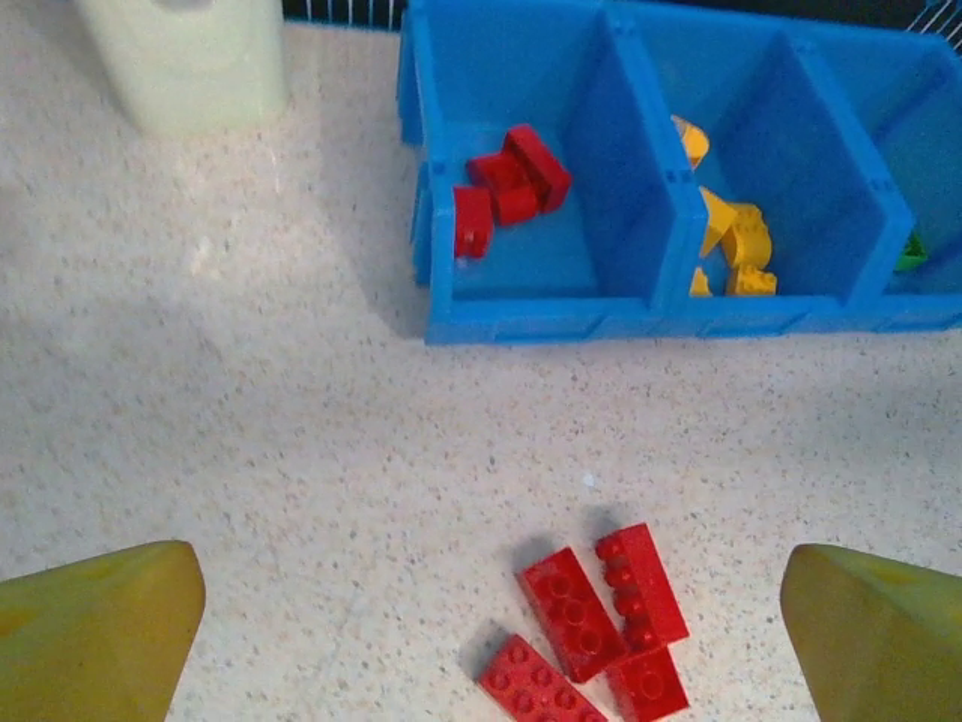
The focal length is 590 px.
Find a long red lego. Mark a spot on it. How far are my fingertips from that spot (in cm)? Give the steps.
Where the fingertips would meet: pixel (488, 575), depth ≈ 9.3 cm
Long red lego: pixel (647, 602), depth ≈ 31.8 cm
Ahead = object depth - fingertip depth = 31.8 - 9.3 = 22.5 cm
Right of the fingertips ≈ 9.0 cm
Down from the fingertips ≈ 9.8 cm
Straight-line distance = √(ahead² + right² + down²) = √(22.5² + 9.0² + 9.8²) = 26.1 cm
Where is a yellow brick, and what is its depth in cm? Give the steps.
Location: (746, 282)
Edge pixels: (728, 280), (776, 280)
Size in pixels = 776 - 728 = 48 px
Actual size ≈ 3.7 cm
Distance = focal length × actual size / size in pixels = 590 × 3.7 / 48 = 45.5 cm
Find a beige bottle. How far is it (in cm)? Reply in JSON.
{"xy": [196, 66], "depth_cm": 39.1}
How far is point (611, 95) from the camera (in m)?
0.412
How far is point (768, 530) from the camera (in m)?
0.384
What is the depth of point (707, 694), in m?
0.331
